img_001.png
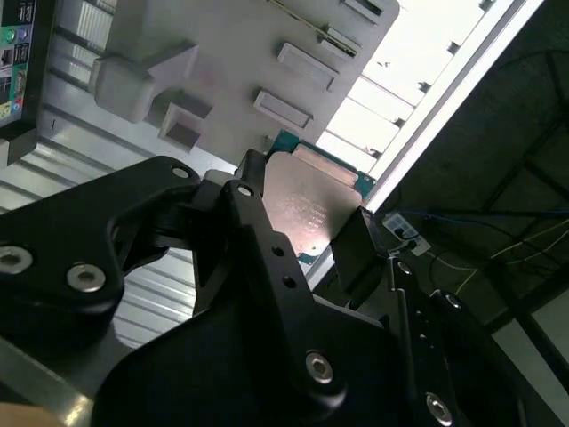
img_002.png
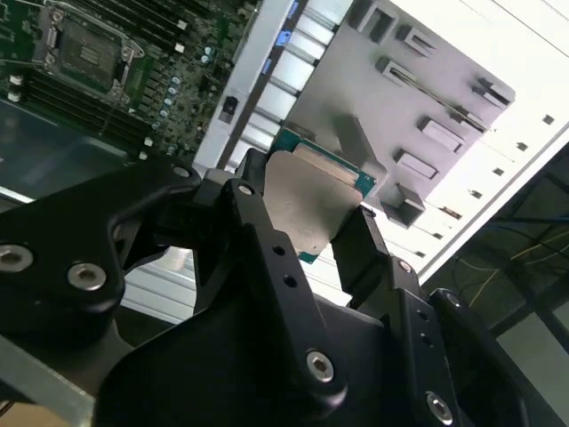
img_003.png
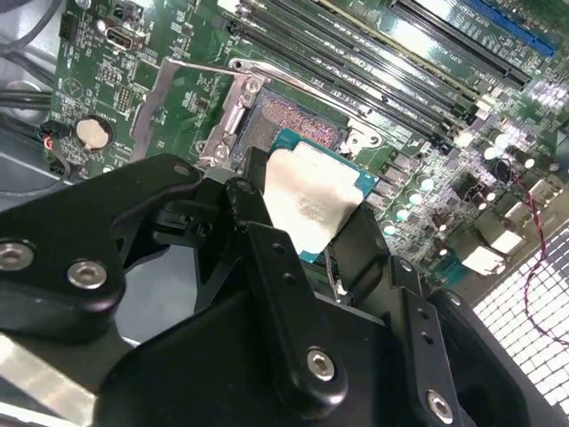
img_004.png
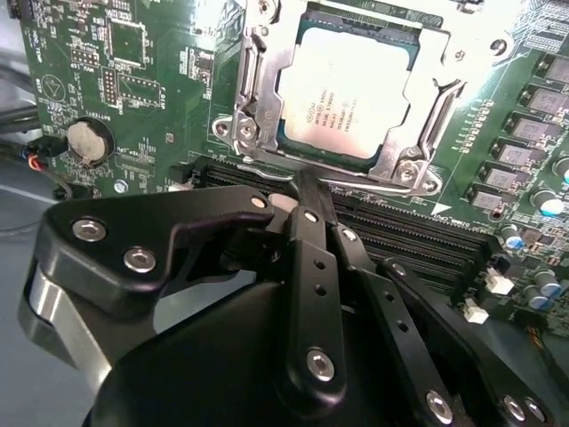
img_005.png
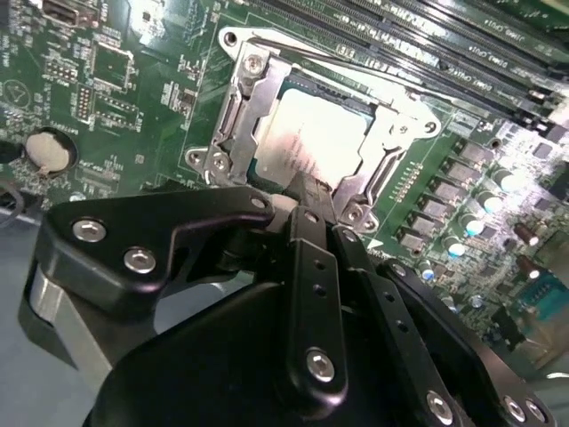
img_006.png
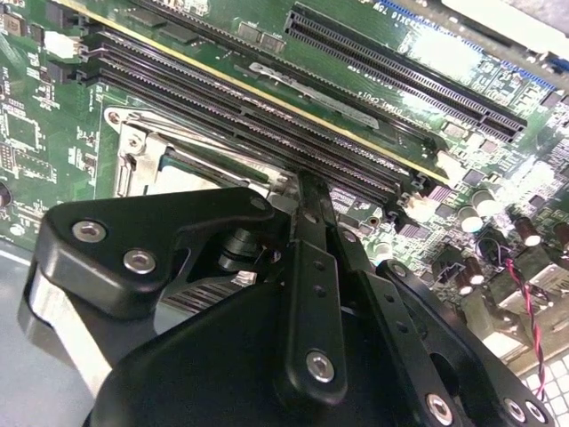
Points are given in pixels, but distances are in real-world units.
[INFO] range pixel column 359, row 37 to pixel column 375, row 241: 9.4cm.
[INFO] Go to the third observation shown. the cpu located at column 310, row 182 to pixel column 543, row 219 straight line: 17.3cm.
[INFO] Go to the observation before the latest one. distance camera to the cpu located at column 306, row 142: 15.8cm.
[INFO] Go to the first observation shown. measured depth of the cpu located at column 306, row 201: 14.5cm.
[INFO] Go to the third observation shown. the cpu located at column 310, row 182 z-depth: 14.1cm.
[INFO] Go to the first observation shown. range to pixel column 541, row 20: 100.5cm.
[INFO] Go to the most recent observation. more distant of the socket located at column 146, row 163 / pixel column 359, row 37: The socket located at column 146, row 163.
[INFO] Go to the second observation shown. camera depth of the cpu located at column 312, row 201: 14.5cm.
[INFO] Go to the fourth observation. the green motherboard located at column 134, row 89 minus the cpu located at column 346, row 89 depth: 2.6cm.
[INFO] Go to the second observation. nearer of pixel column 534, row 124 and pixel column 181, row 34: Pixel column 181, row 34.
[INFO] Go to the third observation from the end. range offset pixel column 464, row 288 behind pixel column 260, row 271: 5.4cm.
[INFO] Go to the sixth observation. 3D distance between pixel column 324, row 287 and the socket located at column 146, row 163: 11.3cm.
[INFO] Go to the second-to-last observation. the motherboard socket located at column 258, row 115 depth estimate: 15.3cm.
